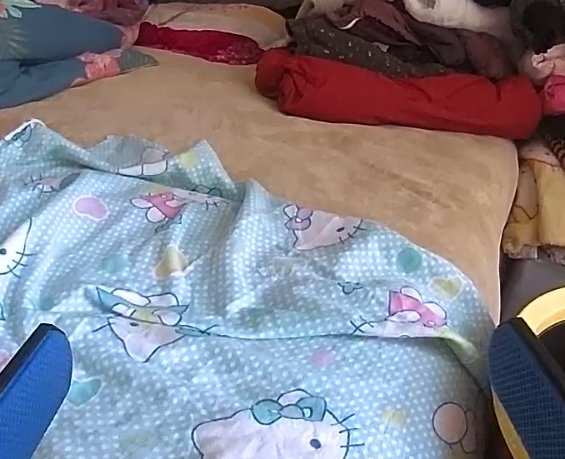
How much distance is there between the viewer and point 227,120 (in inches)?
32.32

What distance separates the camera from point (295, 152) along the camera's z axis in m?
0.715

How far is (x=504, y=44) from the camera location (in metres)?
0.936

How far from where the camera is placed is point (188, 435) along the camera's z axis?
0.270 m

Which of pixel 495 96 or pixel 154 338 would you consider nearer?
pixel 154 338

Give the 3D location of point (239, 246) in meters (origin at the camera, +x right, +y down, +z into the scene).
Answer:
(-0.036, 0.014, 0.429)

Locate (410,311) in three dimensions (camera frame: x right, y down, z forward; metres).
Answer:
(0.095, 0.062, 0.373)

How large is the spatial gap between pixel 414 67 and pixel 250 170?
470mm

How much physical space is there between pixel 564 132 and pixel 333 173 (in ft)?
1.759

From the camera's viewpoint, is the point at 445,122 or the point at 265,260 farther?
the point at 445,122

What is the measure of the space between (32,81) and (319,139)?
537 millimetres

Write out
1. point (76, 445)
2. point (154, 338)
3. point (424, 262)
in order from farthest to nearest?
point (424, 262) → point (154, 338) → point (76, 445)

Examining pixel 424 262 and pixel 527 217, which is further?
pixel 527 217

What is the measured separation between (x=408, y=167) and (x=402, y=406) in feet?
1.446

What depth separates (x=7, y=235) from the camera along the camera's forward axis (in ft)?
1.281

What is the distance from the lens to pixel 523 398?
94 mm

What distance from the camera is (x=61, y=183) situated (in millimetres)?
490

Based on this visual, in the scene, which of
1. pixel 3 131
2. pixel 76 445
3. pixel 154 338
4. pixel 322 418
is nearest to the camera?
pixel 76 445

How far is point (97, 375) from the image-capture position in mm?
304

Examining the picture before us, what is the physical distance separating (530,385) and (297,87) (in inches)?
32.40

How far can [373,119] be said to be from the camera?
0.856 metres

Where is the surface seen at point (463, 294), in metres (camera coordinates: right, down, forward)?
(0.155, 0.057, 0.419)

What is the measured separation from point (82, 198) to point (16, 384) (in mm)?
394
